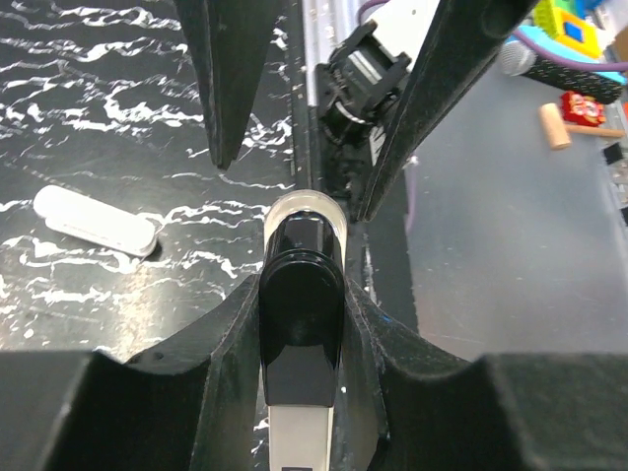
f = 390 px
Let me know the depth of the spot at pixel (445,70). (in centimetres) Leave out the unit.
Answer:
9.8
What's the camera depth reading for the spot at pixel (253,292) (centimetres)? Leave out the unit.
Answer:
12.1
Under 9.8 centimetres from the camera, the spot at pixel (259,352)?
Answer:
no
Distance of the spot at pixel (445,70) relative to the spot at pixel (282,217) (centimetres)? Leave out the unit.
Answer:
8.7
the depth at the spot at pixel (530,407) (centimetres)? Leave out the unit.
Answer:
3.2
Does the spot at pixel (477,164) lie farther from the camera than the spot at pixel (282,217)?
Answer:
yes
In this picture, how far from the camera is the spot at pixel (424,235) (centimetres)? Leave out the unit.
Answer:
49.5
